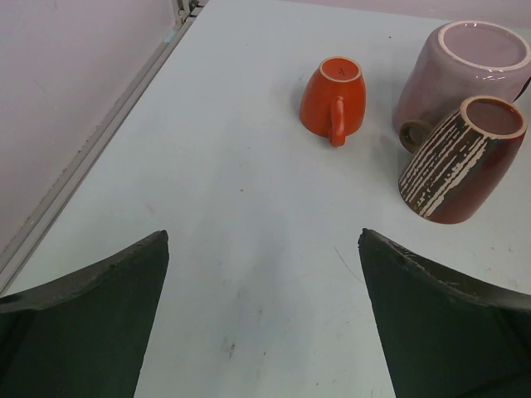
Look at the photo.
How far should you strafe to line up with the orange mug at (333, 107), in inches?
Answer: Right by 2.4in
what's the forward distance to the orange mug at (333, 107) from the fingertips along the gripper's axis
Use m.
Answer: 0.164m
